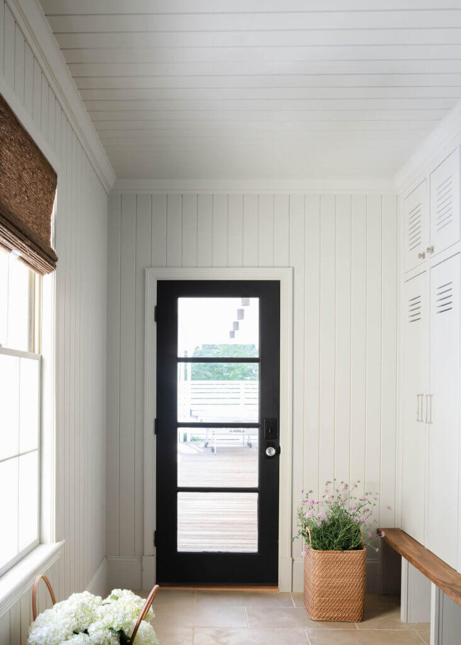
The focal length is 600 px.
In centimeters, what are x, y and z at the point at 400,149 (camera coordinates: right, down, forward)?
(96, -97, 339)

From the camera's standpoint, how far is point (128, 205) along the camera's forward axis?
13.0 ft

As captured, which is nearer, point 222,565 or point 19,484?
point 19,484

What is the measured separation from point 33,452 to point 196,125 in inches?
69.8

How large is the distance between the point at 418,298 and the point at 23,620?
102 inches

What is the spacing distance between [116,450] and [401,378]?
188 centimetres

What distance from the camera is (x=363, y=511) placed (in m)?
3.64

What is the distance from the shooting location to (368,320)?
3.89 meters

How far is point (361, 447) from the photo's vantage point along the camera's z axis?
3850 mm

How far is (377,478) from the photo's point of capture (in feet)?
12.6

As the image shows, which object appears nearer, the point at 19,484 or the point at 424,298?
the point at 19,484

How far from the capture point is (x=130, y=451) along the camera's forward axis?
387 cm

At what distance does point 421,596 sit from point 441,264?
1850 millimetres

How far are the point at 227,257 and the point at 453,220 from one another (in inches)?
58.7

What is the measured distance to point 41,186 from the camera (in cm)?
233

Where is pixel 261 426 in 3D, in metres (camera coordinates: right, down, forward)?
(0.20, 0.67, 3.88)

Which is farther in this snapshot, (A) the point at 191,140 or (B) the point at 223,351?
(B) the point at 223,351

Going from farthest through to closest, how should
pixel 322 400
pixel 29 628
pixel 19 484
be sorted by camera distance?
pixel 322 400 > pixel 19 484 > pixel 29 628

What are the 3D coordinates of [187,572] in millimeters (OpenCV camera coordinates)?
(-276, 1599, 3854)

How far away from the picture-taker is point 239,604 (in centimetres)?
358

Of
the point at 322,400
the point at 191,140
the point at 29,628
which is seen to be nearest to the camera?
the point at 29,628

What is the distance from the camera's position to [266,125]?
9.99 feet

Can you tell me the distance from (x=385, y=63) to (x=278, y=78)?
439 millimetres
